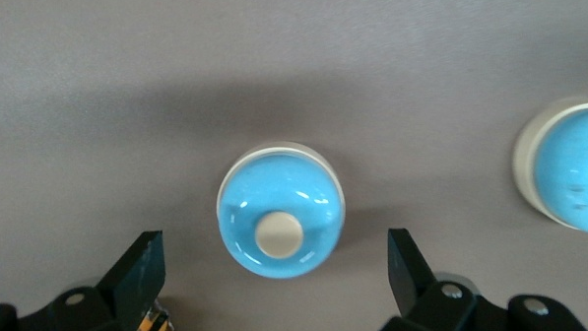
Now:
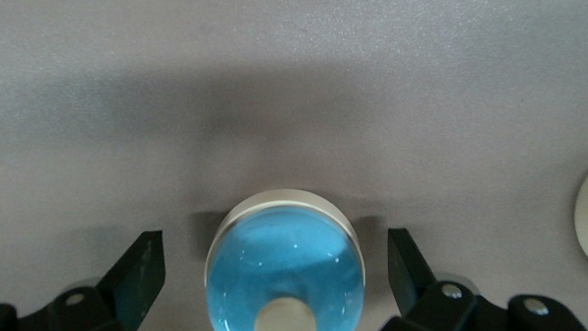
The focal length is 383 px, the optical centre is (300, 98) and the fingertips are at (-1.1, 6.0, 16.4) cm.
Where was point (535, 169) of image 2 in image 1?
[481, 126]
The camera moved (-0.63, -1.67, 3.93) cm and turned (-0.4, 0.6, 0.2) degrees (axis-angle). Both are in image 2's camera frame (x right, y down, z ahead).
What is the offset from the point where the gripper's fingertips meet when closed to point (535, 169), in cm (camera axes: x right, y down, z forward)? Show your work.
Same point in image 1: (481, 126)
Lens distortion: small
With the camera's turn undone = (481, 126) rotated by (0.4, -0.6, -0.2) degrees = (476, 123)
Parallax in x = 476 - 535 = -59 px
Pixels from centre = 476 - 300 = 176 px
Depth = (focal length · move right - pixels from centre · move ahead) / parallax = (383 · (-0.63) - 176 · 3.93) / (-59) = (-241.29 - 691.68) / (-59) = -932.97 / (-59) = 15.8 cm
Right of the camera = (x - centre x) · depth / focal length = (535 - 300) · 15.8 / 383 = 9.7 cm
Down from the camera = (y - centre y) · depth / focal length = (169 - 98) · 15.8 / 383 = 2.9 cm
From the fingertips = (right, down, depth) - fingertips = (9.7, 2.9, 15.8) - (-1.1, 6.0, 16.4) = (10.8, -3.1, -0.6) cm
Is that point where the fingertips would close? no
